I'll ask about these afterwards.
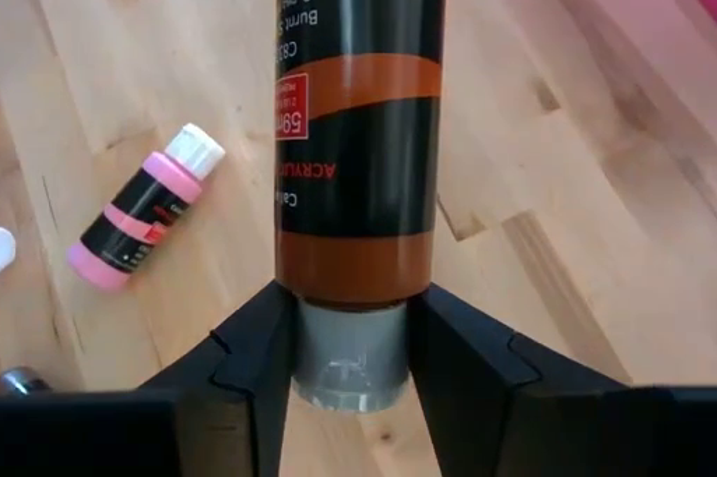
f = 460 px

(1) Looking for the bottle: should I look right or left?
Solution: left
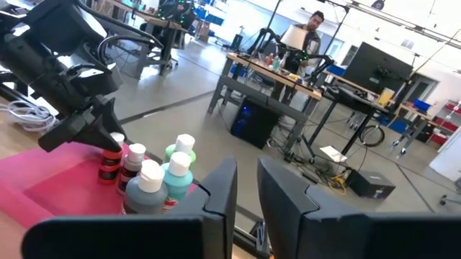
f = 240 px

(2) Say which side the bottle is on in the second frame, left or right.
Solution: left
